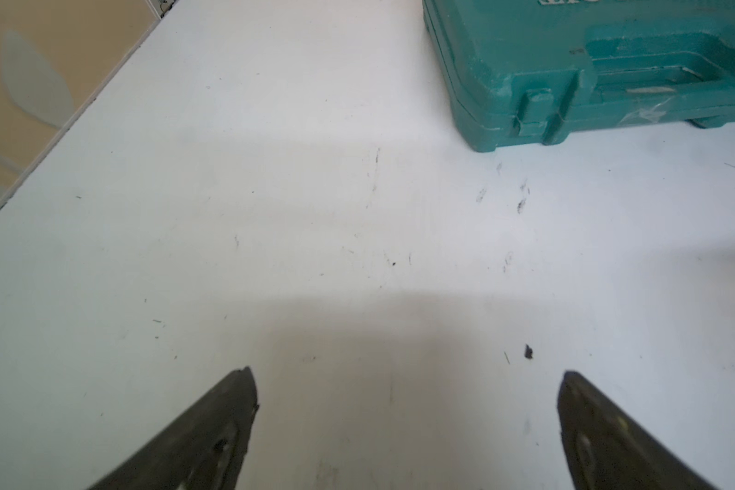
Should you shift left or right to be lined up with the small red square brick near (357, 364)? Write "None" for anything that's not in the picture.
None

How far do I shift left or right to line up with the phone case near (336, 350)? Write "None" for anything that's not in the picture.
None

Tell me whether the hand should shift up or down, as the wrist camera sees it, to point at the teal tool case near (610, 40). Write "None" for anything that's not in the picture.
The answer is up.

